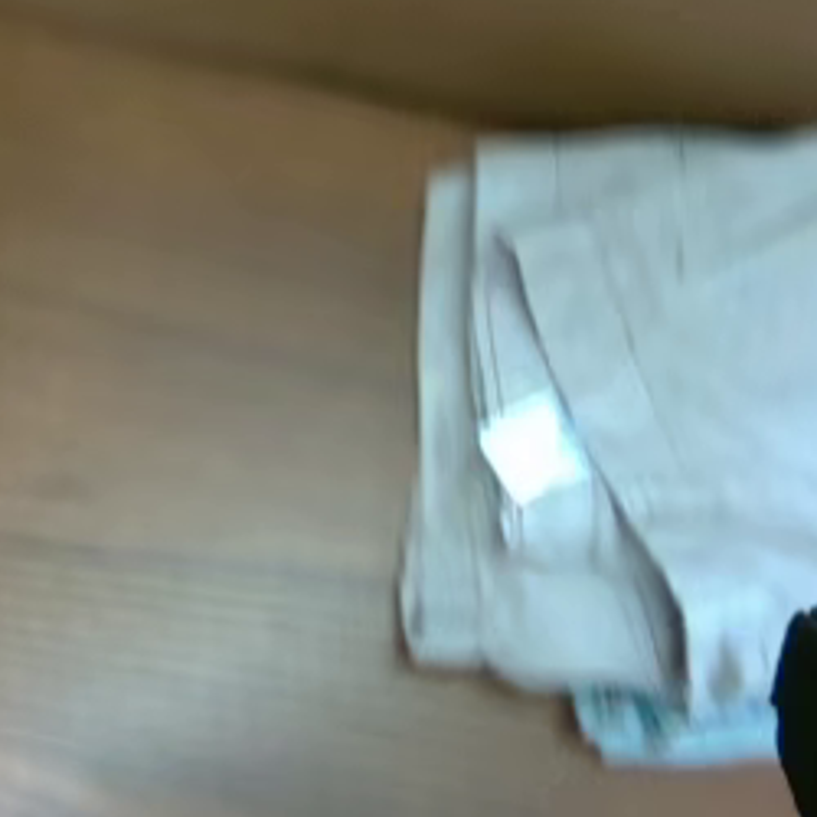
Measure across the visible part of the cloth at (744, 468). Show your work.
Actual span: about 28.2 cm
Edge pixels: (729, 134), (757, 754)
Span in the image = sqrt((757 - 729)^2 + (754 - 134)^2) = 621 px
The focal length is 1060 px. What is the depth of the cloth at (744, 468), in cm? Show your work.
Distance from the camera = focal length * actual span / span in the image = 1060 * 28.2 / 621 = 48.1 cm
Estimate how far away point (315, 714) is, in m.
0.47
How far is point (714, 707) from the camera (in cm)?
42.7
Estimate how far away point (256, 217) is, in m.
0.57
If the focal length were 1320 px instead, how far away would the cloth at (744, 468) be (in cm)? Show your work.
Distance from the camera = focal length * actual span / span in the image = 1320 * 28.2 / 621 = 59.9 cm
